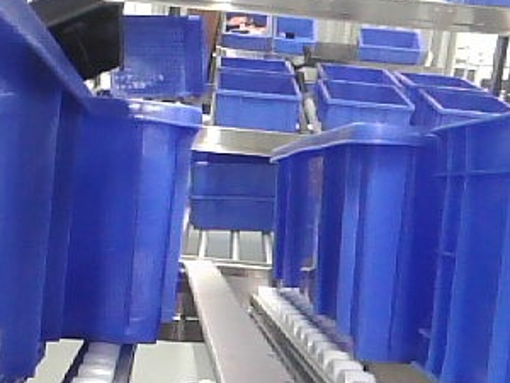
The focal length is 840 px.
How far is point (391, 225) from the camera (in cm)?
60.7
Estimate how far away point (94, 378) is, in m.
0.51
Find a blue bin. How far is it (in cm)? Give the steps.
Position in the image: (131, 177)
Edges: (109, 340), (143, 103)
Apparent size = sqrt((143 - 109)^2 + (340 - 103)^2) = 239 px
Real size ≈ 16.7 cm
Depth = focal length * real size / apparent size = 840 * 16.7 / 239 = 58.7 cm
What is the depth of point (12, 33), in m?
0.28
